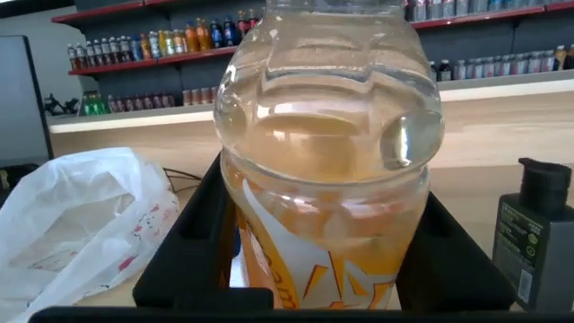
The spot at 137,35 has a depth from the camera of 216.4 cm.
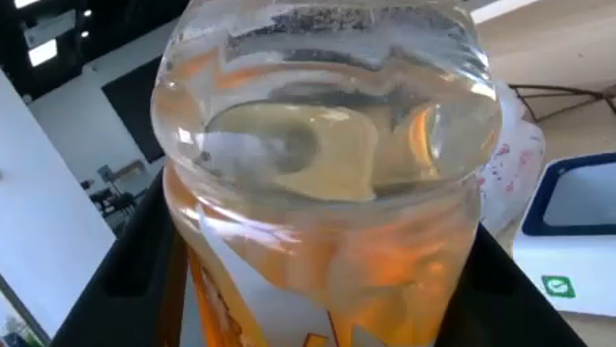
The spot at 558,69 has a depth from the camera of 68.9 cm.
